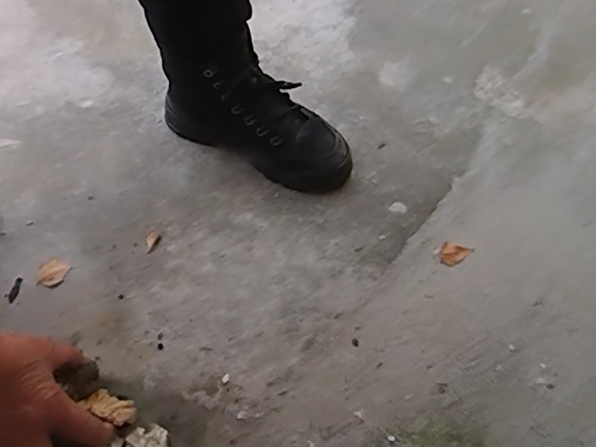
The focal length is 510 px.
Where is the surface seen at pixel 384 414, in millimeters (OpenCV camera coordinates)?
(79, 176, 470)

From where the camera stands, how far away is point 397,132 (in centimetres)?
64.3

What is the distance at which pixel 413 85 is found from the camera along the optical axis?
2.252ft

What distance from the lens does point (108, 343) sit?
0.522 meters

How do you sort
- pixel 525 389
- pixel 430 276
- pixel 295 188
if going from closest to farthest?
pixel 525 389, pixel 430 276, pixel 295 188

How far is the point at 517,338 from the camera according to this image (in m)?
0.498

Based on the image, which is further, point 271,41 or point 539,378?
point 271,41

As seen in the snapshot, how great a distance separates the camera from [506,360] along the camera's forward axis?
48.8cm

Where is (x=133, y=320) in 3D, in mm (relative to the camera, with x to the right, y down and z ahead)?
(-171, 101, 530)

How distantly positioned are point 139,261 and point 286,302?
174mm

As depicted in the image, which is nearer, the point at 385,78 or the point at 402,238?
the point at 402,238

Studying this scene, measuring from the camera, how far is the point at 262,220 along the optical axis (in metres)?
0.589

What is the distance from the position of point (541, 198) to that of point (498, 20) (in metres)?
0.313

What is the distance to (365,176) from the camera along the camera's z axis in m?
0.615

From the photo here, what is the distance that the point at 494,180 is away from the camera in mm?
593

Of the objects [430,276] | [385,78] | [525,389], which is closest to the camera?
[525,389]

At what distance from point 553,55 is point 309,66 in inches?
13.05

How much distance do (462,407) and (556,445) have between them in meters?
0.082

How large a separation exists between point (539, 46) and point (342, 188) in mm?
362

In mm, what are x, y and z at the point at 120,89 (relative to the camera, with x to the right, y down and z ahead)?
(-248, -188, 713)

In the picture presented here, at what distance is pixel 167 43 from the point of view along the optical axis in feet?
1.724

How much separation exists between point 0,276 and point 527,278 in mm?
570

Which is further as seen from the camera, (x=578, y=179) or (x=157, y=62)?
(x=157, y=62)
